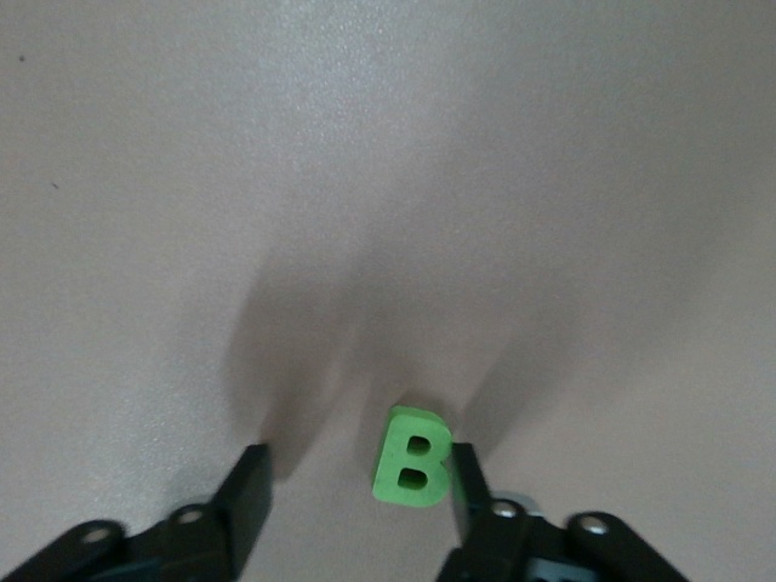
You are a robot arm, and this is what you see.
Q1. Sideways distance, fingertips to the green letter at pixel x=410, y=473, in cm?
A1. 1.7 cm to the right

